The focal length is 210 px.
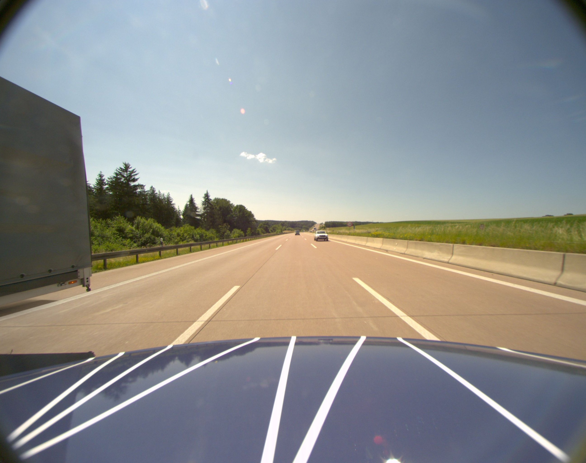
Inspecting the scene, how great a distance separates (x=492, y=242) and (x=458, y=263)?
1.37 metres

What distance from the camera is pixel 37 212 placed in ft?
8.06

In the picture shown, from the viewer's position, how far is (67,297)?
2.78 m

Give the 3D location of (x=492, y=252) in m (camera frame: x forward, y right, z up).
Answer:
(6.89, 6.64, -0.61)

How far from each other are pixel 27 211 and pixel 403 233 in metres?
15.9

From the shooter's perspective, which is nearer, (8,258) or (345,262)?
(8,258)

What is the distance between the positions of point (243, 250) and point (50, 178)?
16490mm

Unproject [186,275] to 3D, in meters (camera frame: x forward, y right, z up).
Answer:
(8.38, -4.37, -1.69)

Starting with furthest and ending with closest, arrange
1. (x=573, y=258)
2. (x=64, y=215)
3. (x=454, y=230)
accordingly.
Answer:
(x=454, y=230)
(x=573, y=258)
(x=64, y=215)

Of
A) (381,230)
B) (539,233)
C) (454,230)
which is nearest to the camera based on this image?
(539,233)

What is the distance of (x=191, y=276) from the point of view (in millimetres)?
8170

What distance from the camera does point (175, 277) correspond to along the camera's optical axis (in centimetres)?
798

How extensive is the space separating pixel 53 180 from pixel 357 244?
2141 centimetres

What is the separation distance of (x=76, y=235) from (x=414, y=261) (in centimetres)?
1168

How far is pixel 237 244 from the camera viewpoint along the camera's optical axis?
29.5m

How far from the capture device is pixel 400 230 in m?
15.0

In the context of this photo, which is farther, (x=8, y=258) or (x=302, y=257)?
(x=302, y=257)

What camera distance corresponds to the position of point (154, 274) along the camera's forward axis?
866cm

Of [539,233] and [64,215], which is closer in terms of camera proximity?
[64,215]

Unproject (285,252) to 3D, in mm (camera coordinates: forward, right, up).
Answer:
(16023, -638, -1459)

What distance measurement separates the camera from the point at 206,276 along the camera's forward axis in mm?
8105

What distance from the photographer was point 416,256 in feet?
35.8

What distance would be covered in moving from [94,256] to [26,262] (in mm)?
784
